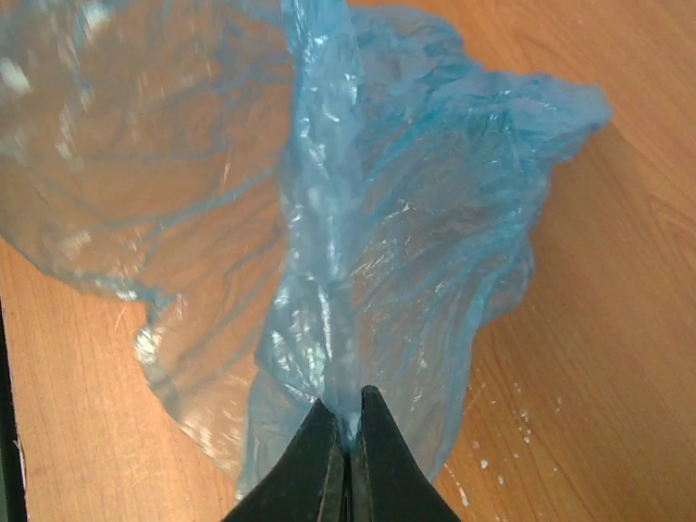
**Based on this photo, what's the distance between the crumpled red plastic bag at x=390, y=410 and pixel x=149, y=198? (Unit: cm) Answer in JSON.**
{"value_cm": null}

